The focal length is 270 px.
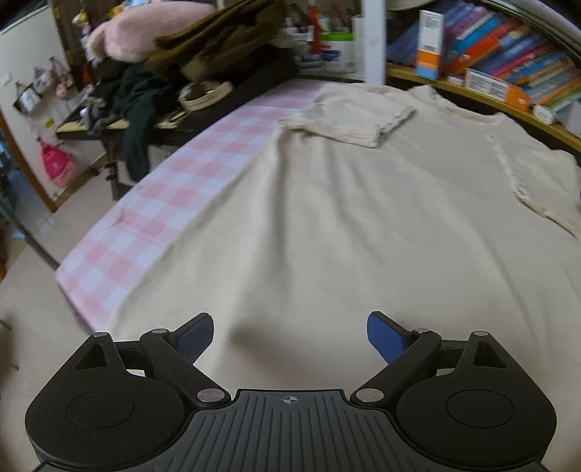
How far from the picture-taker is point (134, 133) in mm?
391

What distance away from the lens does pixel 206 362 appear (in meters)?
0.157

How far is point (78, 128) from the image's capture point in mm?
563

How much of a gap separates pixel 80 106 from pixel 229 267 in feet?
3.351

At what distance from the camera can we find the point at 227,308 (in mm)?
181

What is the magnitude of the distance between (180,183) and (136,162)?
0.221 meters

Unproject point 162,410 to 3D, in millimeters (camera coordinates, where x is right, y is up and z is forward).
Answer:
(-30, -37, 50)

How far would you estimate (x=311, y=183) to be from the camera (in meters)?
0.262

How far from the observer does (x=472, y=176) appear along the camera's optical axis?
256 mm

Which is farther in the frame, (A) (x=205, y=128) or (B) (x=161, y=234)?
(A) (x=205, y=128)

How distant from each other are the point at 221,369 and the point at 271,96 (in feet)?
1.523

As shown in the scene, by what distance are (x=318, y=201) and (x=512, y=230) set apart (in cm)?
19.9

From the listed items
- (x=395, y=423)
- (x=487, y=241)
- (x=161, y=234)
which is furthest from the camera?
(x=161, y=234)

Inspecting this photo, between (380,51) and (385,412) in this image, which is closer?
(385,412)

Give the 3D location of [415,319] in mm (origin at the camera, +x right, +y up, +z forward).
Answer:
(83, -46, 165)

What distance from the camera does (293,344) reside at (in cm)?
16.4

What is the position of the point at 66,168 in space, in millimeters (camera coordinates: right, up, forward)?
(-1817, 664, 1555)

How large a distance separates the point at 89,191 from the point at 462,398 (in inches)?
94.30

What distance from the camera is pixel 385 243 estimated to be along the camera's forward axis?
0.208 m

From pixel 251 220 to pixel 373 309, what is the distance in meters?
0.125

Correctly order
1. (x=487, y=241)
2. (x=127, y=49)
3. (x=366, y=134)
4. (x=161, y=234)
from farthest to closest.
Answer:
(x=127, y=49), (x=366, y=134), (x=161, y=234), (x=487, y=241)

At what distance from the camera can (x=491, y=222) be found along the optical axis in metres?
0.212

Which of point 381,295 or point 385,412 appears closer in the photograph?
point 385,412
